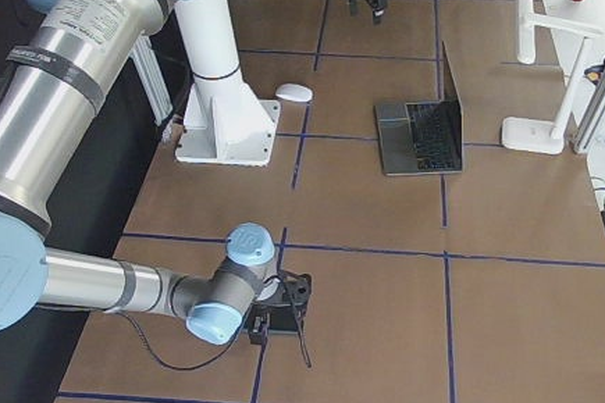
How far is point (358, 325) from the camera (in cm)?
112.9
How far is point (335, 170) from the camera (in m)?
1.403
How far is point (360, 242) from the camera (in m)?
1.260
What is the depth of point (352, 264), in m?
1.223
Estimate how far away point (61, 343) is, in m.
1.212
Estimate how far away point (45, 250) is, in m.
0.489
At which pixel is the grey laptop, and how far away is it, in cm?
(416, 138), 146.6 cm
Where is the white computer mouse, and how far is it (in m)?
(288, 92), 1.564 m
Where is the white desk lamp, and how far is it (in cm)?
(531, 135), 144.9 cm
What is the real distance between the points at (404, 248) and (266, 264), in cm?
48.4
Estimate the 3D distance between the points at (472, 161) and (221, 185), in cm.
68.4
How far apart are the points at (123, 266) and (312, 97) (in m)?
0.968
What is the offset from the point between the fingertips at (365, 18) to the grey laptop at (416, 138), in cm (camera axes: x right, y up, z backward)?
15.0, -29.5, -9.7
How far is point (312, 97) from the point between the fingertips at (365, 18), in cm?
29.0
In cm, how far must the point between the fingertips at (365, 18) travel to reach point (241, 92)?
38.5
